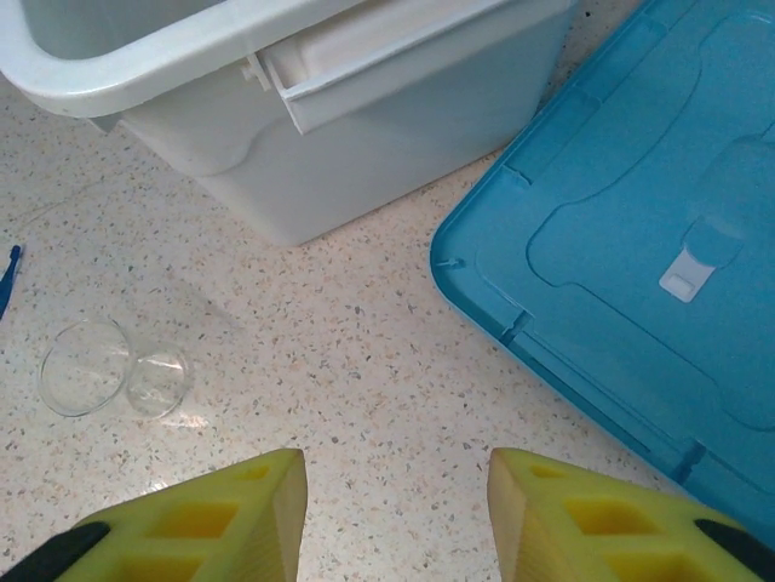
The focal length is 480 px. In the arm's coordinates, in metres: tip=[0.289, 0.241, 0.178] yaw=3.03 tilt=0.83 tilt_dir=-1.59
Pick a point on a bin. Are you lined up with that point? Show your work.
Bin: pixel (310, 112)
Where the gripper would land if lowered straight down: (427, 475)
Offset right in the image: about -0.025 m
Offset up in the image: about 0.098 m
Image right, in the arm's axes = (cos(yaw), sin(yaw)) = (cos(3.03), sin(3.03)) = (-0.994, 0.111)
Image up, in the arm's axes = (-sin(yaw), cos(yaw)) = (-0.111, -0.994)
Move = offset right * image right + offset up * image up = -0.025 * (-0.994, 0.111) + 0.098 * (-0.111, -0.994) = (0.014, -0.100) m
Target = tip + move = (0.289, 0.241) + (0.014, -0.100) = (0.303, 0.141) m
Distance to move = sqrt(0.014^2 + (-0.100)^2) = 0.101 m
Lined up (within 0.02 m)? 0.101 >= 0.02, so no
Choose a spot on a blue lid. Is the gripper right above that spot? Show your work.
Blue lid: pixel (609, 251)
Where the gripper would land if lowered straight down: (427, 475)
Offset right in the image: about 0.108 m
Offset up in the image: about 0.118 m
Image right, in the arm's axes = (cos(yaw), sin(yaw)) = (cos(3.03), sin(3.03)) = (-0.994, 0.111)
Image up, in the arm's axes = (-sin(yaw), cos(yaw)) = (-0.111, -0.994)
Move = offset right * image right + offset up * image up = 0.108 * (-0.994, 0.111) + 0.118 * (-0.111, -0.994) = (-0.120, -0.105) m
Target = tip + move = (0.289, 0.241) + (-0.120, -0.105) = (0.169, 0.136) m
Distance to move = sqrt((-0.120)^2 + (-0.105)^2) = 0.159 m
Lined up (within 0.02 m)? 0.159 >= 0.02, so no
